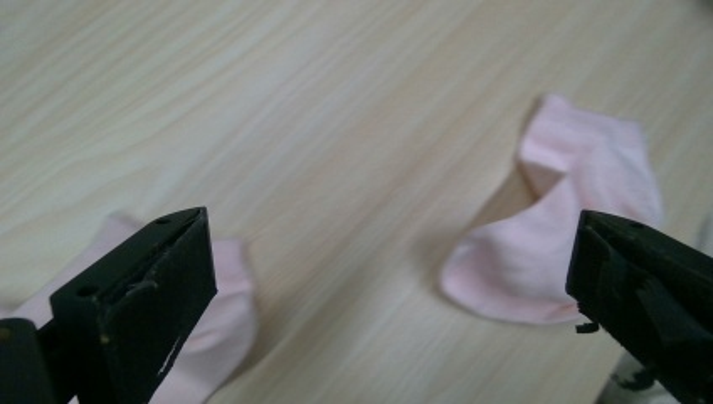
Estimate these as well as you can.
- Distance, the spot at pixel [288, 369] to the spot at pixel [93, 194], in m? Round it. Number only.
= 0.12
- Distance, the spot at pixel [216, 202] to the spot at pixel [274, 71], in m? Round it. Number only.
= 0.08
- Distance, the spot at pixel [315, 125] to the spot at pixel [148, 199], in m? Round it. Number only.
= 0.09
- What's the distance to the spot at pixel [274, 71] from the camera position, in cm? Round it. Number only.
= 20
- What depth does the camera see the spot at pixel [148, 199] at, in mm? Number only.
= 172
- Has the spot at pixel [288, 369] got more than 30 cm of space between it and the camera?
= Nope.
